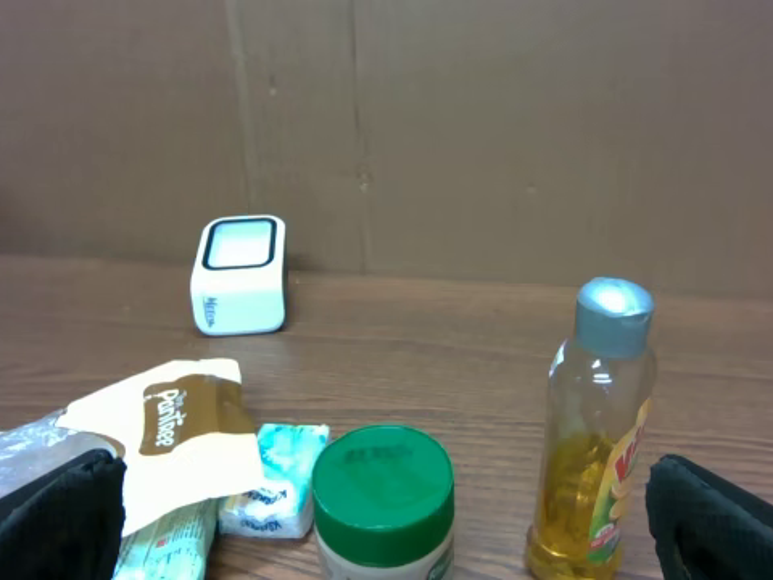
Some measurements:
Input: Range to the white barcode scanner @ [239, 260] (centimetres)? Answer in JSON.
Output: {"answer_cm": 52.5}
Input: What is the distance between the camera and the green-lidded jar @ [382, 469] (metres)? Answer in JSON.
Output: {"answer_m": 0.235}
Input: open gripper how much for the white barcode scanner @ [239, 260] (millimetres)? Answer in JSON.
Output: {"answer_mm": 90}
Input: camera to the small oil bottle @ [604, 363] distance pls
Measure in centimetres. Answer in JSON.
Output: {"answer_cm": 22.1}
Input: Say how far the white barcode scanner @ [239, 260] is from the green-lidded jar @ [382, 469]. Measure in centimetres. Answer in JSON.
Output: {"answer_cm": 34.6}
